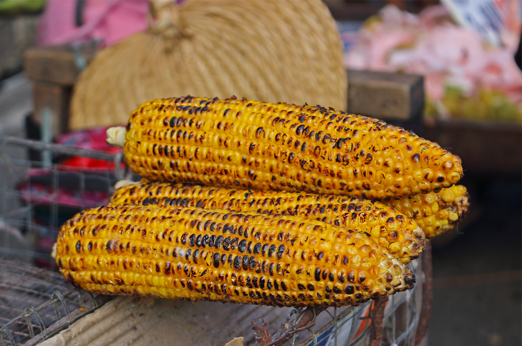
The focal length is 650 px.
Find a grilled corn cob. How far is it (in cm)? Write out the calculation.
Pixel: (225, 258)
Opposite edges: (58, 244), (411, 273)
Span in pixels = √((411 - 58)² + (273 - 244)²) = 354 px
Physical span ≈ 18.2 cm
Depth = focal length × physical span / span in pixels = 650 × 18.2 / 354 = 33.4 cm
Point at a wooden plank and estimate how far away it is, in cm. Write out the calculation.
Pixel: (386, 95)
Opposite edges: (348, 89), (424, 100)
Span in pixels = √((424 - 348)² + (100 - 89)²) = 77 px
Physical span ≈ 6.7 cm
Depth = focal length × physical span / span in pixels = 650 × 6.7 / 77 = 56.6 cm
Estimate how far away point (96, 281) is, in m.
0.357
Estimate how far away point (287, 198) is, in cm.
35.5
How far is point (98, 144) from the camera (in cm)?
62.4
